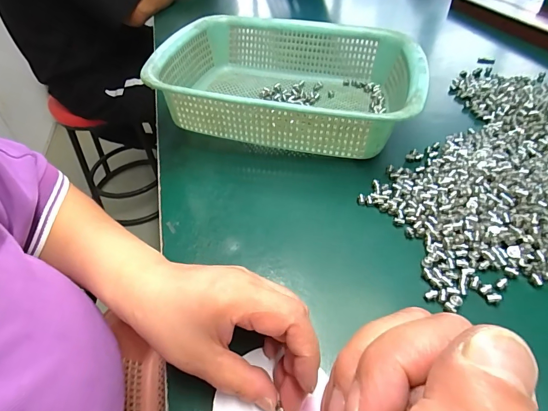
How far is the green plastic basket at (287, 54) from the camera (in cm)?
44.5
